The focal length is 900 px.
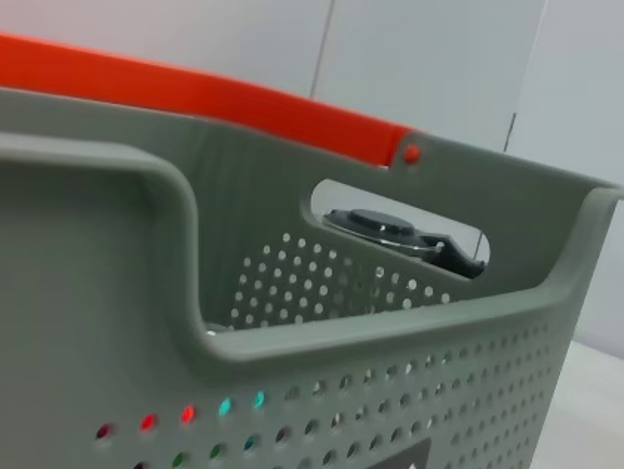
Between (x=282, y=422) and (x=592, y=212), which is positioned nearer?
(x=282, y=422)

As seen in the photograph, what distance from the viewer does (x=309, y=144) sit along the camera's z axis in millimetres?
486

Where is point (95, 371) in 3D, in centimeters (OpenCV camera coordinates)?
(-3.8, 2.4, 16.2)

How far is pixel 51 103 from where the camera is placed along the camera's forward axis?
430 mm

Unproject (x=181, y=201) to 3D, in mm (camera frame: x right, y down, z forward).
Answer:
(-22, -6, 152)

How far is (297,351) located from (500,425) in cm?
15.3

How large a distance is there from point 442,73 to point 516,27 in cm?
12.6

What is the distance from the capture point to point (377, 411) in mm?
239

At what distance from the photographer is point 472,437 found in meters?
0.298

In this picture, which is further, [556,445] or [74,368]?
[556,445]

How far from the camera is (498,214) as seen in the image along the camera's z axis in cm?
41.9

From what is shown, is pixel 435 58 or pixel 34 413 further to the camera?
pixel 435 58

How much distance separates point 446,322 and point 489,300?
38mm

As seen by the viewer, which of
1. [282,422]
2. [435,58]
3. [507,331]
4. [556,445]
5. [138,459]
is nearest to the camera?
[138,459]

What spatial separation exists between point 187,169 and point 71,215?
14.08 inches

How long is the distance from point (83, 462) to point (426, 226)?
0.734 meters

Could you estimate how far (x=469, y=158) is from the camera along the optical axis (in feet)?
1.412

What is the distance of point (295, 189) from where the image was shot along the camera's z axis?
48.9 centimetres

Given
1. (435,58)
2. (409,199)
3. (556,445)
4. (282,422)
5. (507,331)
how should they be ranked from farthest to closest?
1. (435,58)
2. (556,445)
3. (409,199)
4. (507,331)
5. (282,422)

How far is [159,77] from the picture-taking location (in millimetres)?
474

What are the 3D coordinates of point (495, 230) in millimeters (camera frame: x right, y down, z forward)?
(86, -2, 420)

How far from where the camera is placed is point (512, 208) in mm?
414

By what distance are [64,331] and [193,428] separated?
44 mm
